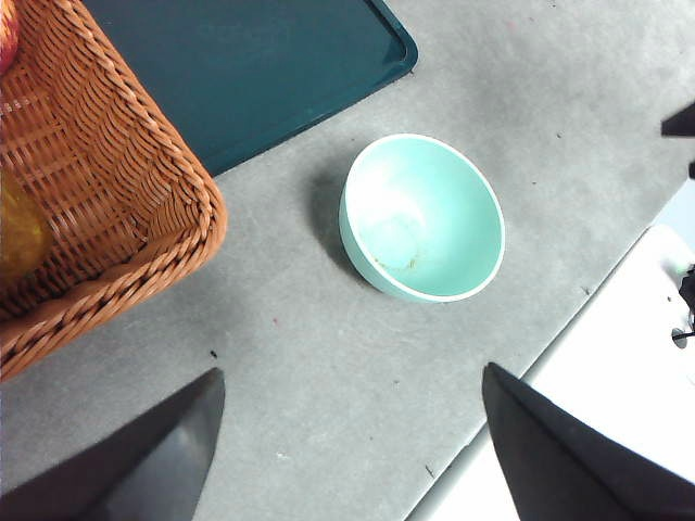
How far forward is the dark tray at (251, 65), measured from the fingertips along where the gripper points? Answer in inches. Looks like 11.8 in.
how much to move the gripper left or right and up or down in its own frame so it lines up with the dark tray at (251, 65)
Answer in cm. The in-plane displacement from the gripper axis to the dark tray at (251, 65) amounts to 8.0 cm to the left and 7.9 cm up.
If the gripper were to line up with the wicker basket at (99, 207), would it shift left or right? The wicker basket at (99, 207)? left.
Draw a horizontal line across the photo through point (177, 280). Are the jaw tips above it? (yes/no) No.
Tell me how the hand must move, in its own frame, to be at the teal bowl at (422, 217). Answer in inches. Move the gripper 2.1 in to the right, 1.4 in down and 11.0 in forward.
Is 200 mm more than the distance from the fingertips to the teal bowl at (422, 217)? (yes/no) no
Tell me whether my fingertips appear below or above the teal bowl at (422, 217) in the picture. The fingertips appear below the teal bowl at (422, 217) in the picture.
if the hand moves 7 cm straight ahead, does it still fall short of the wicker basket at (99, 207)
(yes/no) yes
